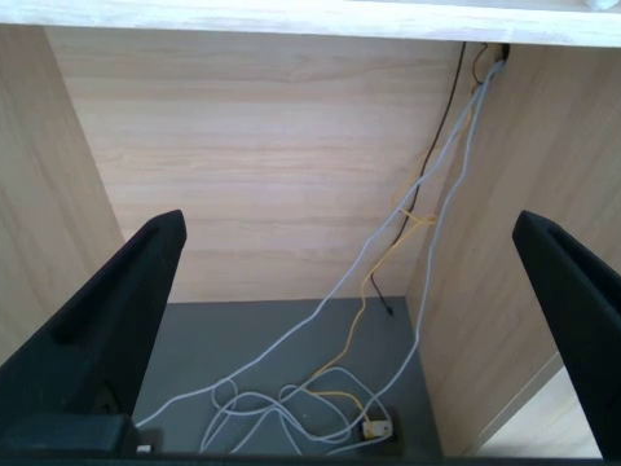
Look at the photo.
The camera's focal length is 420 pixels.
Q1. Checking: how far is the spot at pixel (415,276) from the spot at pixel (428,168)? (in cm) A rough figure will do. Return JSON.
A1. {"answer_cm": 36}

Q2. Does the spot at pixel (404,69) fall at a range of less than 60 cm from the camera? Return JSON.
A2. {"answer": false}

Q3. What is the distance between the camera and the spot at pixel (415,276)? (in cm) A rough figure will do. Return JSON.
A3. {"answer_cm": 118}

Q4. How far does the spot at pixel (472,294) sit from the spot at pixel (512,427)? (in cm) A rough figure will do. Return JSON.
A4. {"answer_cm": 25}

